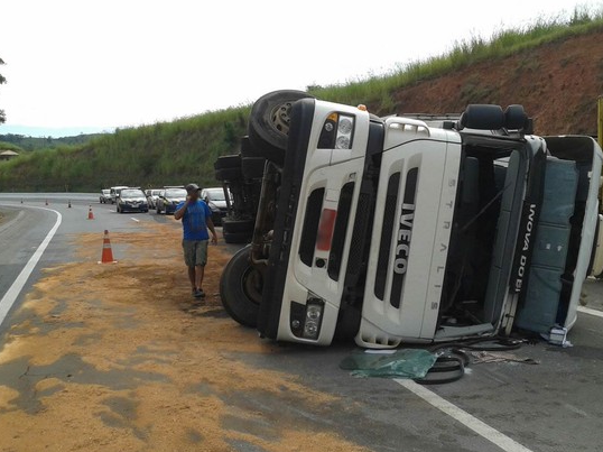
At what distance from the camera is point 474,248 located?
22.4 feet

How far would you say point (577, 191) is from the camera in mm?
5991

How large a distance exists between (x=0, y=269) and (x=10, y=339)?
5.89 metres

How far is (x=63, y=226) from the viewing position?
24804 mm

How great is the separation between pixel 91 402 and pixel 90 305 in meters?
3.69

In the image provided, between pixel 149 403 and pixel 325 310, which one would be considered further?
pixel 325 310

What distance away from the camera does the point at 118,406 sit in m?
4.53

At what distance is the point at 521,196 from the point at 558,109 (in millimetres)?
21160

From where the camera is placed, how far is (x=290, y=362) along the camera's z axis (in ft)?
18.4

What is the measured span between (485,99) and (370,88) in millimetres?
11241

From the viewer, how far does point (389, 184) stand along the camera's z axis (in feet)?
18.2

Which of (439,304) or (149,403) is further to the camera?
(439,304)

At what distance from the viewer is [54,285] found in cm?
979

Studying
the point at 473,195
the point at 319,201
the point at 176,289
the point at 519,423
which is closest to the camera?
the point at 519,423

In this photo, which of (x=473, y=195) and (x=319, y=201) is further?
(x=473, y=195)

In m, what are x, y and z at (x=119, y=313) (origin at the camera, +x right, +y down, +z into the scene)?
(-2.16, 1.04, 7.64)

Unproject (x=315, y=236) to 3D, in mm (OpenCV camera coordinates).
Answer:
(119, 86, 5475)

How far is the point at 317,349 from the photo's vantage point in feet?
19.4

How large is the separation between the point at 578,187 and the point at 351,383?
286cm

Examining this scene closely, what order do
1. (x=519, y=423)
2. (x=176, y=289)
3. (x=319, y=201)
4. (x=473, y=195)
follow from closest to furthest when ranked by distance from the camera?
1. (x=519, y=423)
2. (x=319, y=201)
3. (x=473, y=195)
4. (x=176, y=289)

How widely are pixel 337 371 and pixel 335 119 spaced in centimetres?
211

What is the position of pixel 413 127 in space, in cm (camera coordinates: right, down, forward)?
(97, -86, 563)

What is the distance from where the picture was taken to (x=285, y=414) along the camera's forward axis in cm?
441
